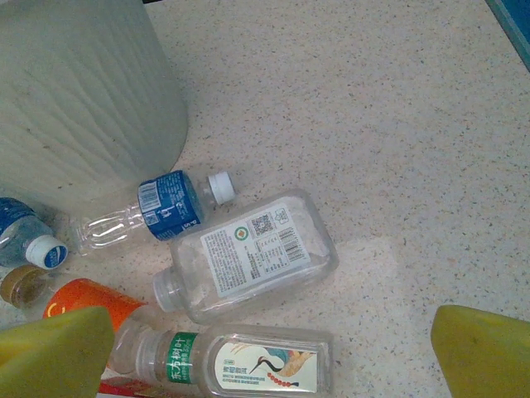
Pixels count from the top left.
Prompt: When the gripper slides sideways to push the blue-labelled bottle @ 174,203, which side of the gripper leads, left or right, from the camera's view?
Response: left

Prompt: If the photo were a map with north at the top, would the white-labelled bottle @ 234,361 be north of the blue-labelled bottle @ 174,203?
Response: no

